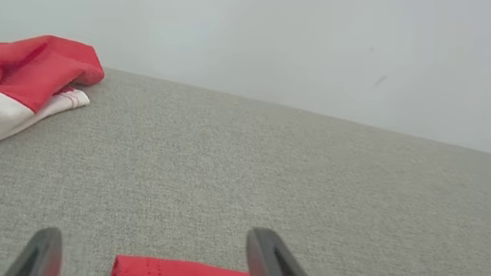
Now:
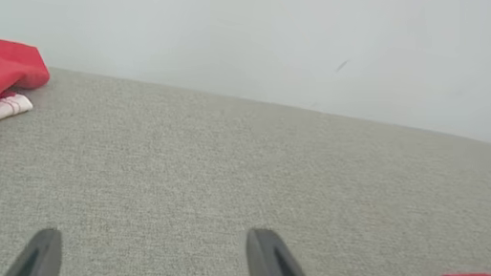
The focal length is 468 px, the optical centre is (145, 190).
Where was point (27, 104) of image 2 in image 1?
[85, 99]
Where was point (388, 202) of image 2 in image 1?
[428, 214]
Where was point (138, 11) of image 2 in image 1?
[184, 18]
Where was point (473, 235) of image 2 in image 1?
out of view
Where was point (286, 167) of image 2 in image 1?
[329, 173]
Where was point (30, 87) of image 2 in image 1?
[87, 83]
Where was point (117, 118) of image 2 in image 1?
[167, 118]
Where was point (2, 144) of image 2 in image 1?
[62, 135]
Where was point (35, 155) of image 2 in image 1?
[93, 146]
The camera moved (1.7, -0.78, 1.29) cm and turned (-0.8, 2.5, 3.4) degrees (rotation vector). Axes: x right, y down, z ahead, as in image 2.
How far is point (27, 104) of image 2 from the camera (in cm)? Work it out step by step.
In image 1: (85, 99)
Lens distortion: small
With the camera's turn undone = (85, 99) rotated by (0.8, -2.5, -3.4) degrees = (58, 96)
Disparity in x = 58 - 27 = 31 px
Pixels from centre = 58 - 145 = -87 px
Depth = (focal length * move right - pixels from centre * move ahead) / disparity = (468 * 1.7 - (-87) * 1.29) / 31 = (795.6 - (-112.23)) / 31 = 907.83 / 31 = 29.3 cm
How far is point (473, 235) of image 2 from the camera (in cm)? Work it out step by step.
In image 1: out of view, so can't triangulate
Estimated depth: about 29.3 cm
